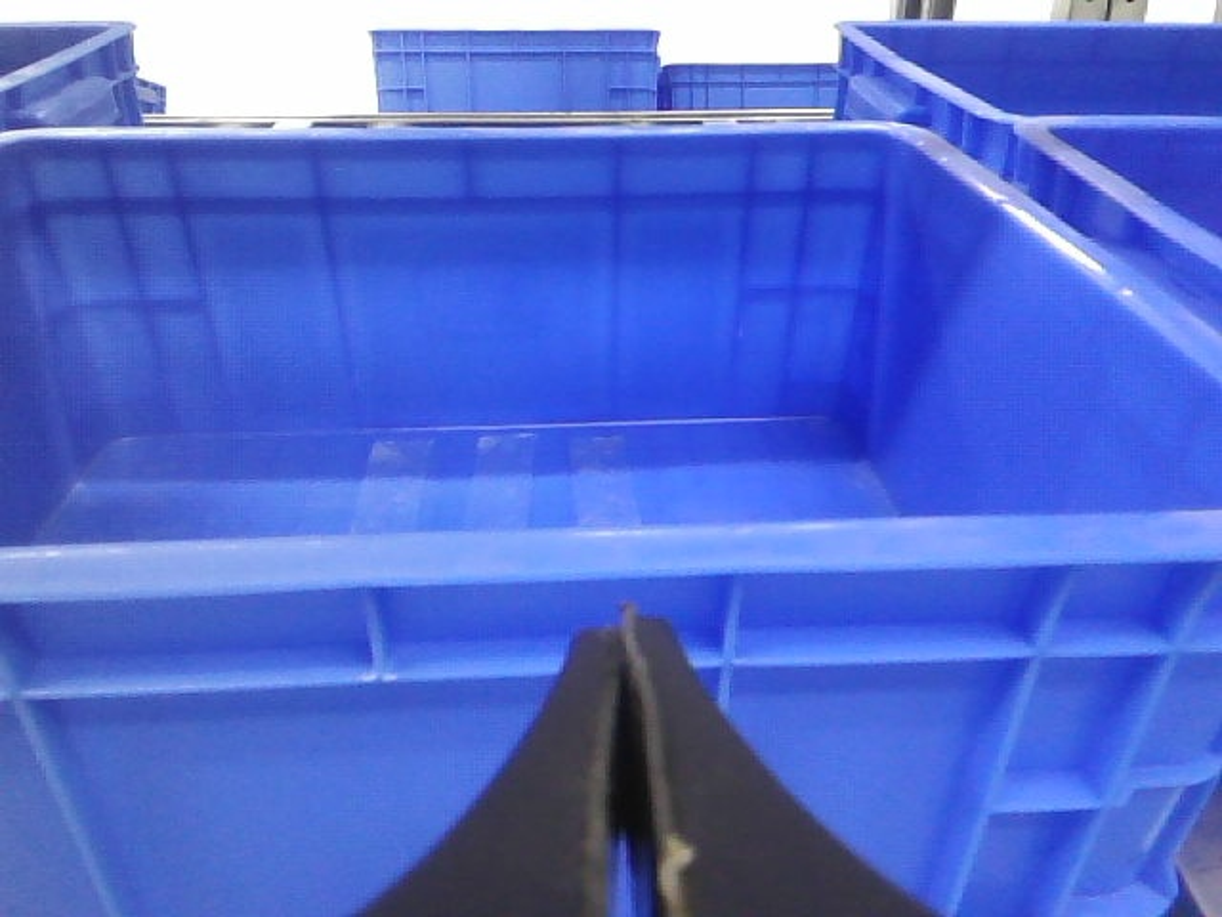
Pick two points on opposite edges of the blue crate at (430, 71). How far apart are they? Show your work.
Real size ≈ 31.3 cm
Edges: (377, 71), (657, 71)
Size in the image = 657 - 377 = 280 px
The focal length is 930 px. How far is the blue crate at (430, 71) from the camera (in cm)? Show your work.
Distance = focal length * real size / size in the image = 930 * 31.3 / 280 = 104.0 cm
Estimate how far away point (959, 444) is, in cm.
36.5
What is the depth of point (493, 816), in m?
0.07
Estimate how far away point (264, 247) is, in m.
0.42
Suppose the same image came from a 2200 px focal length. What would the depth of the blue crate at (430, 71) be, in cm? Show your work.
Distance = focal length * real size / size in the image = 2200 * 31.3 / 280 = 245.9 cm
